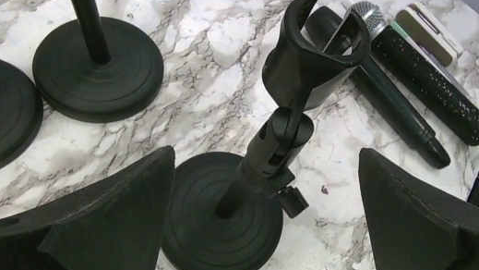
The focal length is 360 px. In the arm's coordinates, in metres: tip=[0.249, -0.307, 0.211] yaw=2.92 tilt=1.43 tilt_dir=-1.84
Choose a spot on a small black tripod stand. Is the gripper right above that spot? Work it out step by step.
Small black tripod stand: pixel (229, 199)
Spot straight below the gripper: (206, 242)
Gap right in the picture ≈ 0.009 m
Gap up in the picture ≈ 0.025 m
Picture right, in the arm's axes = (cos(yaw), sin(yaw)) = (cos(2.92), sin(2.92)) = (-0.976, 0.220)
Picture up, in the arm's axes = (-sin(yaw), cos(yaw)) = (-0.220, -0.976)
Move = gap right × picture right + gap up × picture up = 0.009 × (-0.976, 0.220) + 0.025 × (-0.220, -0.976) = (-0.014, -0.022) m
New position = tip + move = (0.249, -0.307) + (-0.014, -0.022) = (0.235, -0.329) m
Length of the move = √((-0.014)² + (-0.022)²) = 0.026 m
Lined up (within 0.02 m)? 0.026 ≥ 0.02, so no
